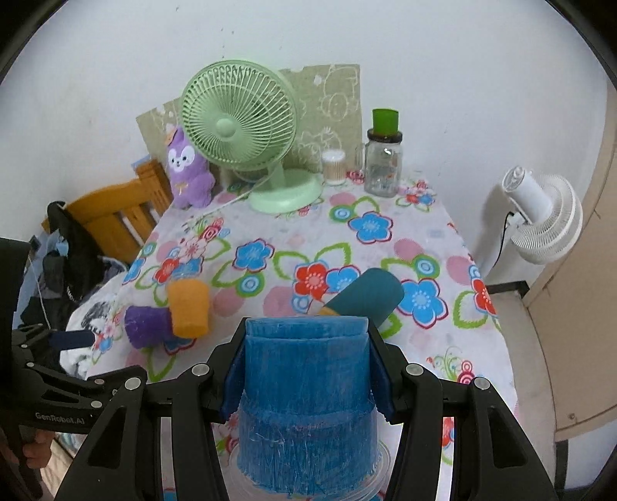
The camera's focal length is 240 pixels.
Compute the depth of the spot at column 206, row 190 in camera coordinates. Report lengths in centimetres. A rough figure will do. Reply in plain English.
Seen from the camera, the spot at column 206, row 190 lies at a depth of 54 cm.
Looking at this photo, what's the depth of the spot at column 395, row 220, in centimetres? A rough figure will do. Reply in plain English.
The range from the camera to the spot at column 395, row 220 is 43 cm.
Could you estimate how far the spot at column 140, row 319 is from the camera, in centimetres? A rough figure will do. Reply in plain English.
In camera coordinates, the spot at column 140, row 319 has a depth of 28 cm.
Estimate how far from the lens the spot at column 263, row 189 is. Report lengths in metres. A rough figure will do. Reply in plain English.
The depth of the spot at column 263, row 189 is 0.52 m.
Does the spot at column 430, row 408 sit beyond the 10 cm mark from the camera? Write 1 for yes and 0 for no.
0
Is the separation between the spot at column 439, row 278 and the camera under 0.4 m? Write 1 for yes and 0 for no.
1
